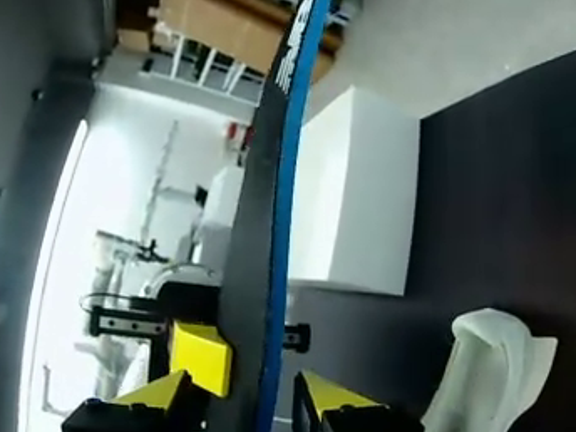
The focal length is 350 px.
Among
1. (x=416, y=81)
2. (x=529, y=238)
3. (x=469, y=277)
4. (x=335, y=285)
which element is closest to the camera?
(x=529, y=238)

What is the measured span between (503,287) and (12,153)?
5.262 m

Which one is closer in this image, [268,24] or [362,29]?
[362,29]

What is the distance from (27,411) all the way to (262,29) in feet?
18.747

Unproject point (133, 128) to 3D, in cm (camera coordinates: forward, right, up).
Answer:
(461.2, -216.5, 129.6)

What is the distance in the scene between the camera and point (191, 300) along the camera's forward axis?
0.746 feet

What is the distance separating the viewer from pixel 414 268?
0.507 meters

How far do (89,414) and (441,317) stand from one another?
449 mm

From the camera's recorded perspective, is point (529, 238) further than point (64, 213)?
No

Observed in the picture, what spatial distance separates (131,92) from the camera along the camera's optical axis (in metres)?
4.630

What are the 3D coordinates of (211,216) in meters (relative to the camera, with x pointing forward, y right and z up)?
(1.815, -0.395, -0.002)

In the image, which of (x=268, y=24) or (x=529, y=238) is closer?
(x=529, y=238)

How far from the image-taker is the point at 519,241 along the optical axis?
13.68 inches

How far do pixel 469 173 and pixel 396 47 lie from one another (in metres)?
2.146

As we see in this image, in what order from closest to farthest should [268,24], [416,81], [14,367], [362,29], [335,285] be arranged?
[335,285]
[416,81]
[362,29]
[268,24]
[14,367]

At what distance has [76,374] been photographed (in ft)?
12.882

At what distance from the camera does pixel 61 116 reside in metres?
4.216

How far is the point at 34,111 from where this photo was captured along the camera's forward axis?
4.009 meters

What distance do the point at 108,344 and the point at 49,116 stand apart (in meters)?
4.322

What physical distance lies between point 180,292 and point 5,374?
5546 millimetres

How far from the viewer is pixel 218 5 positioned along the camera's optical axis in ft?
9.255

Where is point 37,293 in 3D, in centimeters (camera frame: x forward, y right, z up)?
(382.3, -334.5, -99.6)

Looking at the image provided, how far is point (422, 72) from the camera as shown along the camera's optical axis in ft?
6.172
